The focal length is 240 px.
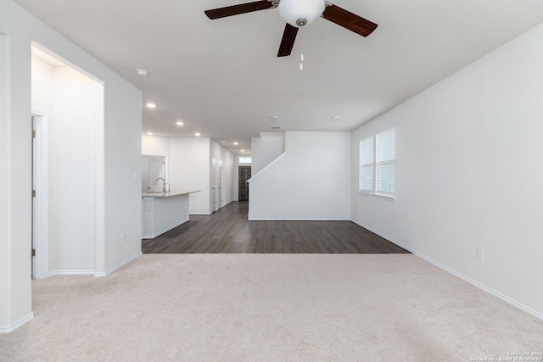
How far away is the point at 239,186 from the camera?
1312cm

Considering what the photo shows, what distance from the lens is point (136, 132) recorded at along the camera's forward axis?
366 centimetres

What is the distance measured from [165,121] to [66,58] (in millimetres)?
3350

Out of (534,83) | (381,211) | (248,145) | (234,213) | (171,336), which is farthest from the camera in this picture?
(248,145)

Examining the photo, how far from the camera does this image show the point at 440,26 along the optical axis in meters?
2.13

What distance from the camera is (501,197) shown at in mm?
2480

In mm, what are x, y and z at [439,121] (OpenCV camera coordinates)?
(2326, -825, 3359)

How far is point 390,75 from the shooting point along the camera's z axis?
10.3 ft

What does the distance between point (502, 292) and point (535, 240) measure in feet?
2.16

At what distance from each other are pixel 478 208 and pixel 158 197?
5223 mm

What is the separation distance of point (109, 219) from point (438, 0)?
13.1 ft

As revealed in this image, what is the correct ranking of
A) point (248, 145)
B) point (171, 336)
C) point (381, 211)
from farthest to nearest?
1. point (248, 145)
2. point (381, 211)
3. point (171, 336)

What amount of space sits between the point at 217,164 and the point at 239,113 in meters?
4.66

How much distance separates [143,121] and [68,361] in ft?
17.1

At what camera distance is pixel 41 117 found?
2.89 meters

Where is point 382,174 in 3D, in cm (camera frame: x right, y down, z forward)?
(235, -14, 514)

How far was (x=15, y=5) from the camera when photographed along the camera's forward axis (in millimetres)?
1951

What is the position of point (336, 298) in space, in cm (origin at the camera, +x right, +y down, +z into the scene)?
(66, 119, 245)

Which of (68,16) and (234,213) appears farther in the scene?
(234,213)

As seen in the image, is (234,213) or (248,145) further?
(248,145)

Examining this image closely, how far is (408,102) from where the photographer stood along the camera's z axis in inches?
161

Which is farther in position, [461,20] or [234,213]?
[234,213]

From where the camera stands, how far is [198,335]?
73.5 inches
